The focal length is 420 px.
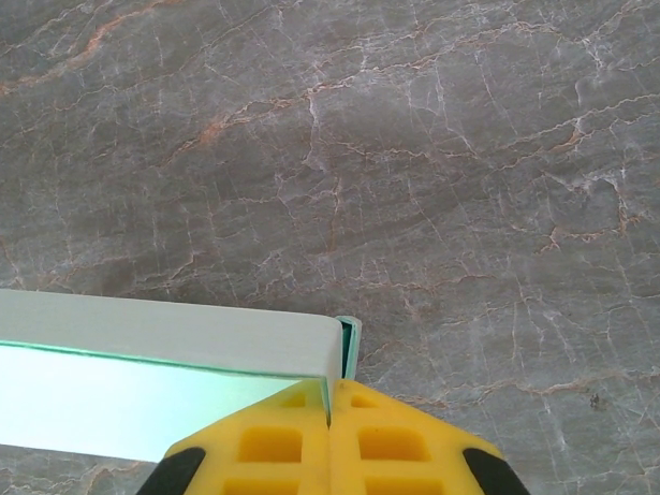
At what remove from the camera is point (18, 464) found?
23.4 centimetres

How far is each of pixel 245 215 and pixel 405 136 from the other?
97 millimetres

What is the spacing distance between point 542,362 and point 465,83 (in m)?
0.145

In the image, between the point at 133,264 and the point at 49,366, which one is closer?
the point at 49,366

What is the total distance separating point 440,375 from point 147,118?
0.223 metres

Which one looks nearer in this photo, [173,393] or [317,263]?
[173,393]

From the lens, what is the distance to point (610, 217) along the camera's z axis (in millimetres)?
195

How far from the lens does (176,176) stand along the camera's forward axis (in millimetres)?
245

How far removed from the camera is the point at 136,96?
0.854 feet

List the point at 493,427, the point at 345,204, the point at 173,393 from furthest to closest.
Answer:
the point at 345,204
the point at 493,427
the point at 173,393

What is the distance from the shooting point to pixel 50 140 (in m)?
0.268

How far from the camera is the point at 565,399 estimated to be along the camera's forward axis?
0.187 metres

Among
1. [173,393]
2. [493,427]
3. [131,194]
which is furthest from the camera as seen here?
[131,194]

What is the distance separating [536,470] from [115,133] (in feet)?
0.955

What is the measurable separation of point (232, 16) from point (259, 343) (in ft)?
0.759

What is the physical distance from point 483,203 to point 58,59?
0.287 m

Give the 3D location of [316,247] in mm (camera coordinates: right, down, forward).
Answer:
(-7, 0, 221)

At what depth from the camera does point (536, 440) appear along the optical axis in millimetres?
187

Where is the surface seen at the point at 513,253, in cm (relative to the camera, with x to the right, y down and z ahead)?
(8.9, 0.3, 20.1)

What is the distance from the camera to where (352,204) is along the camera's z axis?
22.1 cm

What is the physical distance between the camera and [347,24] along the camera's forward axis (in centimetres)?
24.0

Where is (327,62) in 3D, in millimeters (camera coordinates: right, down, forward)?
(-1, -106, 238)

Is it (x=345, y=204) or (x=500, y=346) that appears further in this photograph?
(x=345, y=204)
